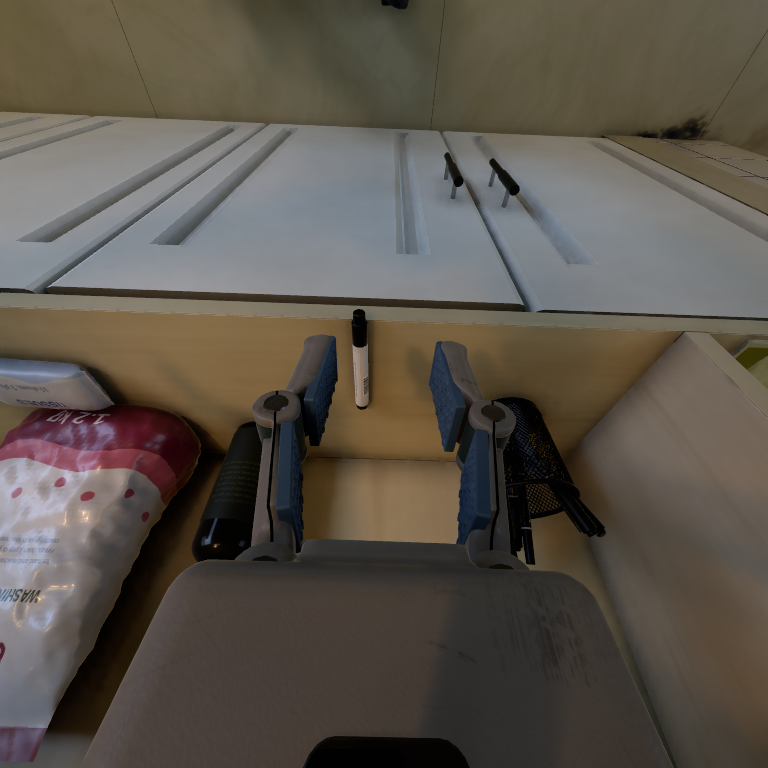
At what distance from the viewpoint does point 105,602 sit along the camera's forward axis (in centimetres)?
29.0

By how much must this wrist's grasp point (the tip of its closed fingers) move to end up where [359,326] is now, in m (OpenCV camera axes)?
(-0.020, -0.044, 0.119)

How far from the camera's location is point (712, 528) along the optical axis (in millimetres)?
241

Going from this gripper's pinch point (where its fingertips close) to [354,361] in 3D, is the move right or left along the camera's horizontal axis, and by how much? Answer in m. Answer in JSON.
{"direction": "left", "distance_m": 0.027}

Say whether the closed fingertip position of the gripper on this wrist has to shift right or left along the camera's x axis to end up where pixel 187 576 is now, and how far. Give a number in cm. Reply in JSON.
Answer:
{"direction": "left", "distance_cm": 3.1}

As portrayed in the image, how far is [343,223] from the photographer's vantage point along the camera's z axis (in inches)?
15.49

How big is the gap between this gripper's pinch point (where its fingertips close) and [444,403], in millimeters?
30

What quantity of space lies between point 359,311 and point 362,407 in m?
0.117

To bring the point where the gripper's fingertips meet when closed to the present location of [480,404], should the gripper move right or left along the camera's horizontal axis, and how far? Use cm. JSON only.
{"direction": "right", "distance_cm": 3.2}

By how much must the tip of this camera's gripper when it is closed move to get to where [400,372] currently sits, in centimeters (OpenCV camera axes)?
(1.6, -0.9, 17.7)

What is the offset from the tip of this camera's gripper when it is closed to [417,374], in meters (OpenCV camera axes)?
(0.033, -0.007, 0.179)

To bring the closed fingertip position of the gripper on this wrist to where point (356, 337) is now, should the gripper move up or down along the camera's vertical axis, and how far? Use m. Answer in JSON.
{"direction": "up", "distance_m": 0.036}

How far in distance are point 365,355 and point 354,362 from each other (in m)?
0.014

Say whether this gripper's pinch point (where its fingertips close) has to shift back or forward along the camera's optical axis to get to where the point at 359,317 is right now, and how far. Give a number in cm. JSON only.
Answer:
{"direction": "forward", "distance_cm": 11.4}

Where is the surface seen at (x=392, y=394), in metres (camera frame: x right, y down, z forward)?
(0.009, 0.011, 0.339)

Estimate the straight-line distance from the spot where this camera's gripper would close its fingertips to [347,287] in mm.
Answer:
185

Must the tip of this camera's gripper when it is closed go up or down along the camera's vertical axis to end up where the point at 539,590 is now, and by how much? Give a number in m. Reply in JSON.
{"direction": "down", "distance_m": 0.036}

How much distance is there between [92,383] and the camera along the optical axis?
12.32 inches

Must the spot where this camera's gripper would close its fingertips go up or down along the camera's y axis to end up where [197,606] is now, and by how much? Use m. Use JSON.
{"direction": "down", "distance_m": 0.035}
